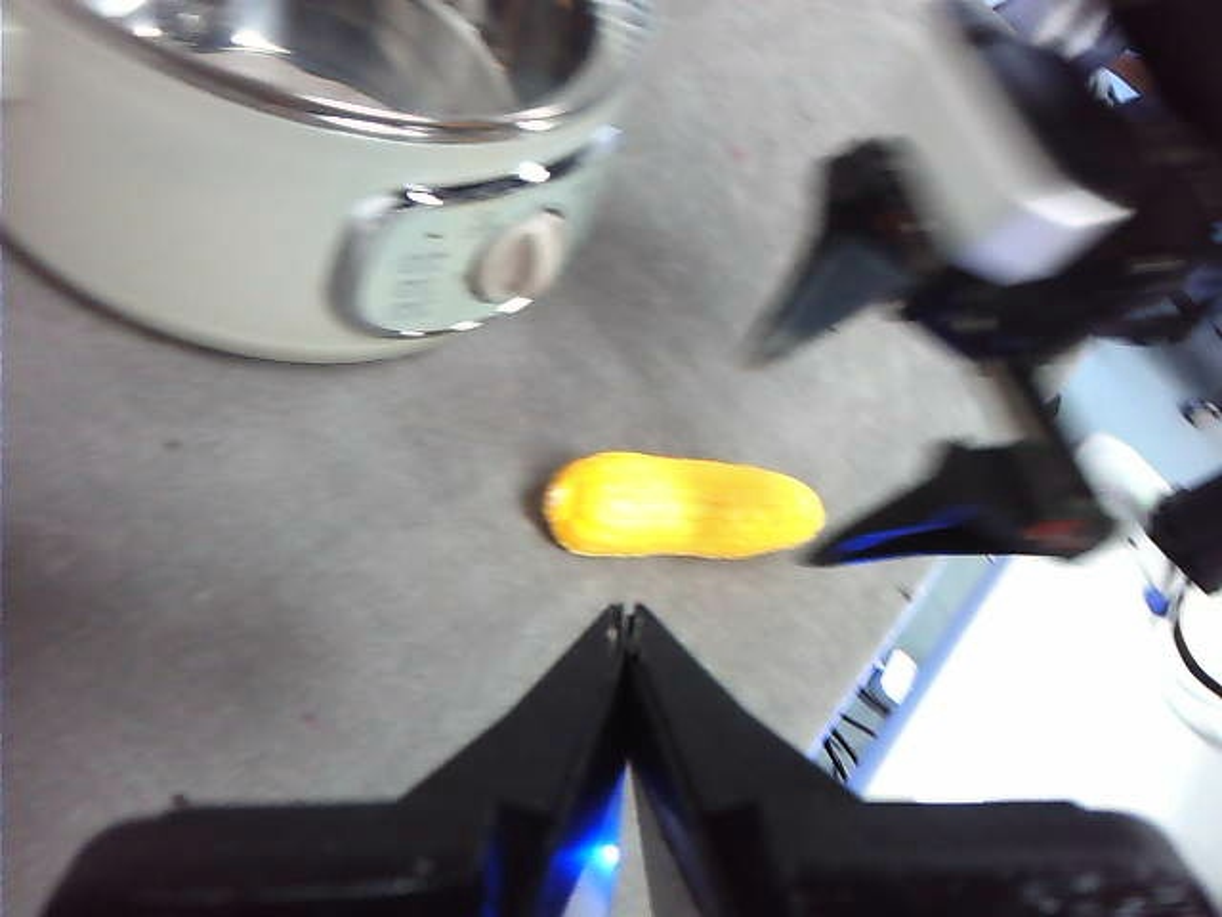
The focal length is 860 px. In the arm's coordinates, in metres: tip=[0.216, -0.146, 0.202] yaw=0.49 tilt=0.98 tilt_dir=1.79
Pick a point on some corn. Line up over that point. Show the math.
Corn: at (613, 505)
Where the gripper would land: (407, 845)
Gap right in the image ≈ 0.061 m
Gap up in the image ≈ 0.125 m
Image right, in the arm's axes = (cos(yaw), sin(yaw)) = (cos(0.49), sin(0.49)) = (0.882, 0.471)
Image up, in the arm's axes = (-sin(yaw), cos(yaw)) = (-0.471, 0.882)
Move = gap right * image right + gap up * image up = 0.061 * (0.882, 0.471) + 0.125 * (-0.471, 0.882) = (-0.005, 0.139) m
New position = tip + move = (0.216, -0.146) + (-0.005, 0.139) = (0.211, -0.007) m
Distance to move = sqrt((-0.005)^2 + 0.139^2) = 0.139 m
Lined up to begin with (within 0.02 m)? 0.139 >= 0.02, so no
